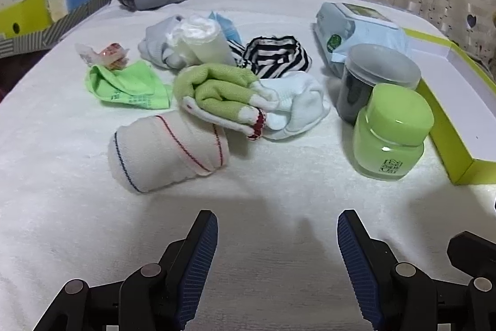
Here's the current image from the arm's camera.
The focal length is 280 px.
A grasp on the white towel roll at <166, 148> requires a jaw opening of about 4.5 cm.
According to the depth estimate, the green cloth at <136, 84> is 24.7 cm from the camera.
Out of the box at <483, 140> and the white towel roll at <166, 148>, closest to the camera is the white towel roll.
